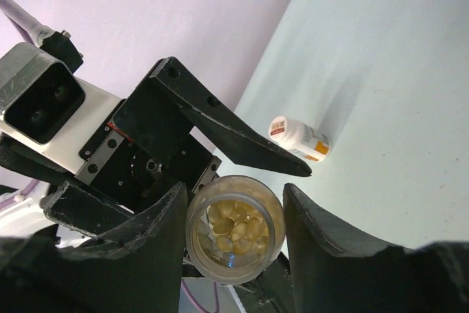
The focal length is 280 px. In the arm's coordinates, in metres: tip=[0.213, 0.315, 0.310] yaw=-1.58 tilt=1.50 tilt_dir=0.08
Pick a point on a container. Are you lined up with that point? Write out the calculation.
Container: at (235, 218)
Going straight down, the gripper lands at: (448, 263)
Gap right in the picture ≈ 0.007 m, ignoring height (the point only appears left of the landing spot because of the viewpoint)
Gap up in the picture ≈ -0.019 m, ignoring height (the point only appears above the landing spot because of the viewpoint)
Picture right, in the arm's axes = (cos(yaw), sin(yaw)) = (cos(-1.58), sin(-1.58)) = (-0.009, -1.000)
Picture up, in the arm's axes = (-sin(yaw), cos(yaw)) = (1.000, -0.009)
Move = gap right × picture right + gap up × picture up = 0.007 × (-0.009, -1.000) + (-0.019) × (1.000, -0.009) = (-0.019, -0.007) m
New position = tip + move = (0.213, 0.315) + (-0.019, -0.007) = (0.194, 0.308) m
Distance to move = √((-0.019)² + (-0.007)²) = 0.02025 m
Lined up (within 0.02 m)? 0.02025 ≥ 0.02, so no
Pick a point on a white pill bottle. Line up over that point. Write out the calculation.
White pill bottle: at (300, 139)
Going straight down, the gripper lands at: (448, 263)
Gap right in the picture ≈ -0.108 m
Gap up in the picture ≈ 0.189 m
Picture right, in the arm's axes = (cos(yaw), sin(yaw)) = (cos(-1.58), sin(-1.58)) = (-0.009, -1.000)
Picture up, in the arm's axes = (-sin(yaw), cos(yaw)) = (1.000, -0.009)
Move = gap right × picture right + gap up × picture up = -0.108 × (-0.009, -1.000) + 0.189 × (1.000, -0.009) = (0.190, 0.106) m
New position = tip + move = (0.213, 0.315) + (0.190, 0.106) = (0.403, 0.421) m
Distance to move = √(0.190² + 0.106²) = 0.218 m
Lined up before moving (within 0.02 m)? 0.218 ≥ 0.02, so no
